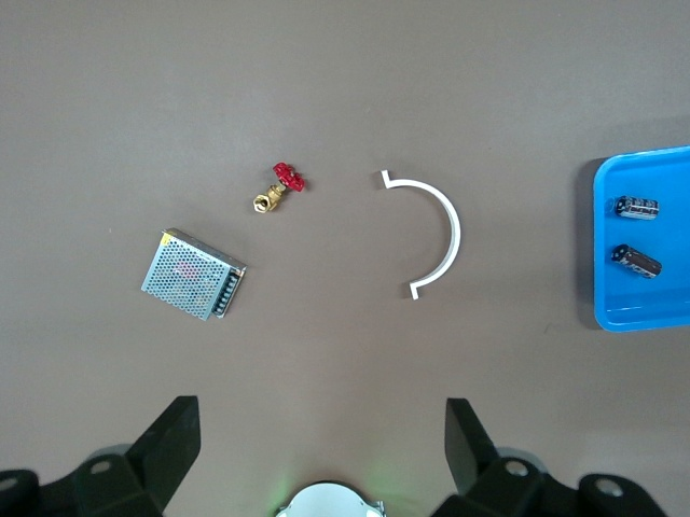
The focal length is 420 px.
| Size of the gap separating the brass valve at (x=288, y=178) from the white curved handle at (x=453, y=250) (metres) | 0.112 m |
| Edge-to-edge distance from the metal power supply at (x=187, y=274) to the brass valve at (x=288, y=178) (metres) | 0.081 m |
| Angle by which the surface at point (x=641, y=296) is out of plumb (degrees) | 88° |
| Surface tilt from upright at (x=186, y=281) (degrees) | 87° |
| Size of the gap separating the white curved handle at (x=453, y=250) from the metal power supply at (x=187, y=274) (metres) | 0.236 m |
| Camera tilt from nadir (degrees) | 12° |
